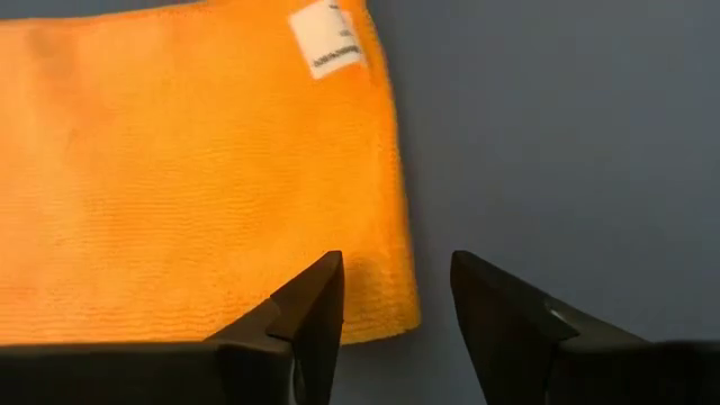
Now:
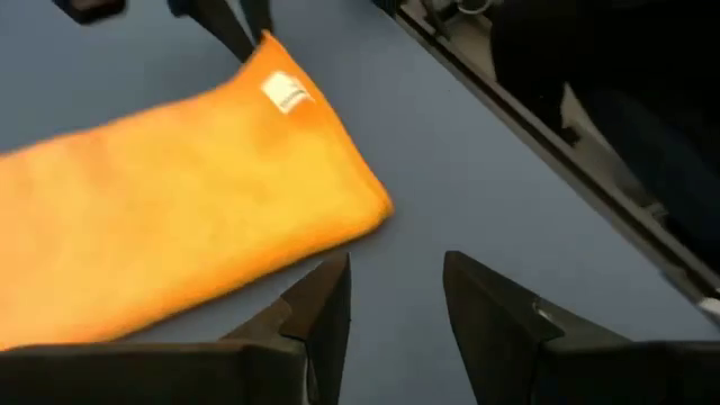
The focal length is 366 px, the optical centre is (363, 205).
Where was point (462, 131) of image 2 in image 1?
out of view
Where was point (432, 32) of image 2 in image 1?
out of view
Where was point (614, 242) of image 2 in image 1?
out of view
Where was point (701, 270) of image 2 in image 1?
out of view
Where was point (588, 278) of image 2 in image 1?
out of view
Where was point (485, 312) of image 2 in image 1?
on the gripper
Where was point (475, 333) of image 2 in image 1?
on the gripper
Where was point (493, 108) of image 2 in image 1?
out of view
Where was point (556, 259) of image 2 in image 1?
out of view
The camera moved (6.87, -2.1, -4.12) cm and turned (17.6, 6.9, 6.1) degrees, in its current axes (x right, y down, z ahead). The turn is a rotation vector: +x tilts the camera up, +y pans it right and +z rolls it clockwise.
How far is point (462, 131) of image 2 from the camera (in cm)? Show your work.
Same point in image 1: out of view, so can't triangulate
Depth ≈ 22.6 cm
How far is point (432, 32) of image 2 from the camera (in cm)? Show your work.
Same point in image 1: out of view, so can't triangulate
Depth ≈ 27.4 cm
